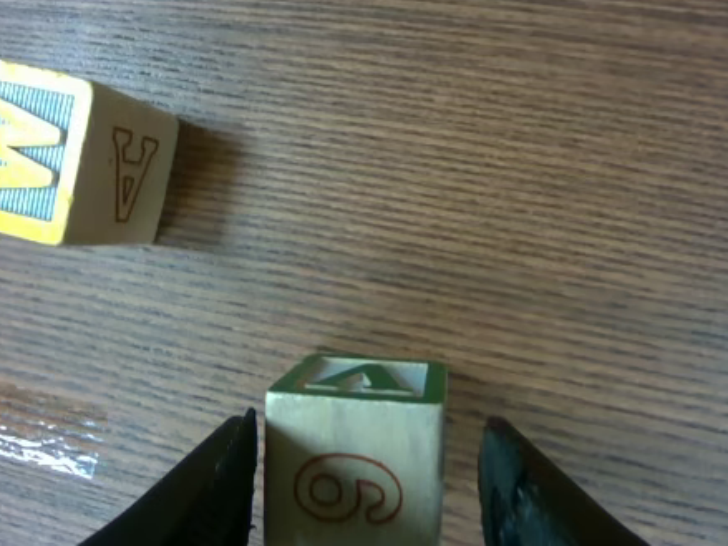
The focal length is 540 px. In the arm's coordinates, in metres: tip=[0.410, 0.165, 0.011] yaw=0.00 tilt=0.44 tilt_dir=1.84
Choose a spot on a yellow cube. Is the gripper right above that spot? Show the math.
Yellow cube: at (53, 150)
Where the gripper would land: (366, 443)
Gap right in the image ≈ -0.055 m
Gap up in the image ≈ 0.052 m
Image right, in the arm's axes = (cos(yaw), sin(yaw)) = (cos(0.00), sin(0.00)) = (1.000, 0.000)
Image up, in the arm's axes = (-sin(yaw), cos(yaw)) = (0.000, 1.000)
Move = gap right × image right + gap up × image up = -0.055 × (1.000, 0.000) + 0.052 × (0.000, 1.000) = (-0.055, 0.052) m
Target = tip + move = (0.410, 0.165) + (-0.055, 0.052) = (0.355, 0.217) m
Distance to move = √((-0.055)² + 0.052²) = 0.076 m
Lined up (within 0.02 m)? 0.076 ≥ 0.02, so no
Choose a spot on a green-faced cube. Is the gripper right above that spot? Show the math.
Green-faced cube: at (352, 405)
Where the gripper would land: (366, 443)
Gap right in the image ≈ -0.001 m
Gap up in the image ≈ 0.010 m
Image right, in the arm's axes = (cos(yaw), sin(yaw)) = (cos(0.00), sin(0.00)) = (1.000, 0.000)
Image up, in the arm's axes = (-sin(yaw), cos(yaw)) = (0.000, 1.000)
Move = gap right × image right + gap up × image up = -0.001 × (1.000, 0.000) + 0.010 × (0.000, 1.000) = (-0.001, 0.010) m
Target = tip + move = (0.410, 0.165) + (-0.001, 0.010) = (0.409, 0.175) m
Distance to move = √((-0.001)² + 0.010²) = 0.010 m
Lined up (within 0.02 m)? 0.010 < 0.02, so yes
